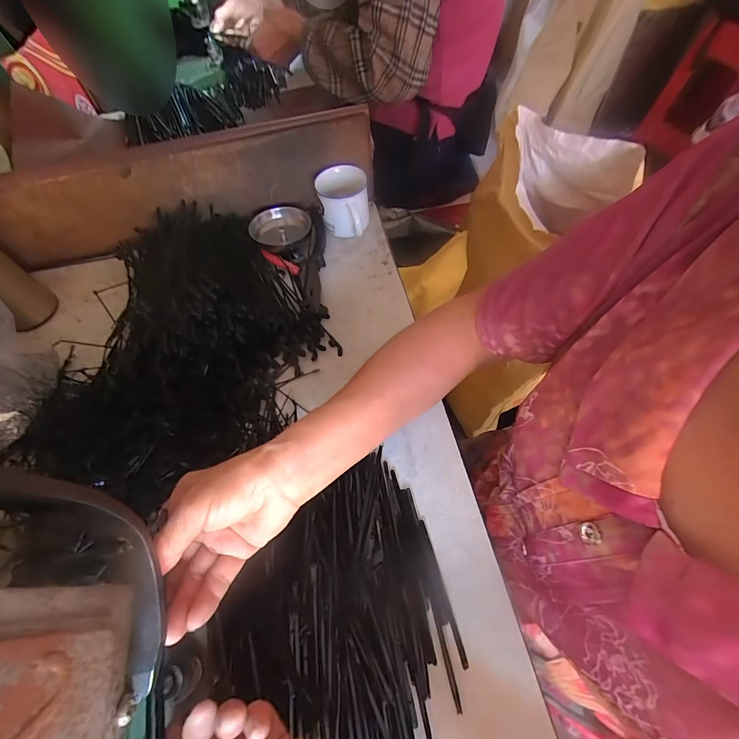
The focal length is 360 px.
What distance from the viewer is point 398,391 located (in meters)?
0.290

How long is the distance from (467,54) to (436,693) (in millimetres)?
950

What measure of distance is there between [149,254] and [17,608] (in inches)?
17.35

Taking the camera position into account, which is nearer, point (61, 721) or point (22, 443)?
point (61, 721)

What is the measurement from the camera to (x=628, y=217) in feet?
0.695

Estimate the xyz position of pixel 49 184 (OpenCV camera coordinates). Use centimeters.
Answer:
(-38.2, -22.1, 43.0)

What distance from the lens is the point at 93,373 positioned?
390 mm

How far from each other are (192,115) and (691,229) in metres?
0.809

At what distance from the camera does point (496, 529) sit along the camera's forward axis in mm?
331

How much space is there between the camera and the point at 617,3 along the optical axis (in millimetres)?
1636

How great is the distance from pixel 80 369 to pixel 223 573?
1.000 feet

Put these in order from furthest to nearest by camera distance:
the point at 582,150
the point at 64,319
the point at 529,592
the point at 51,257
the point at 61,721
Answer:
the point at 582,150 → the point at 51,257 → the point at 64,319 → the point at 529,592 → the point at 61,721

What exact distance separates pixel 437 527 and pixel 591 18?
2474 mm

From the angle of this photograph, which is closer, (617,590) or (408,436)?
(617,590)

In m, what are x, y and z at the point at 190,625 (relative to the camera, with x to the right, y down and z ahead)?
(-0.110, 0.157, 0.221)

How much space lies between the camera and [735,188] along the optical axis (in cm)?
16.5

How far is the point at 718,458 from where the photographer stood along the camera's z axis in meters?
0.156

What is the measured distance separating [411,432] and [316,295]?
0.200m

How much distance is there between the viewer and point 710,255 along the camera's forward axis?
0.169 m

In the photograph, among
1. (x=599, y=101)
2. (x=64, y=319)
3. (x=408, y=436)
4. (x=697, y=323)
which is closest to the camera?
(x=697, y=323)

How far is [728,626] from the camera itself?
0.147 meters

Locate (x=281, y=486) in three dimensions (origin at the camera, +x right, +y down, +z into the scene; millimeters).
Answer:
(-60, 80, 246)

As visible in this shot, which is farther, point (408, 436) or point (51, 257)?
point (51, 257)
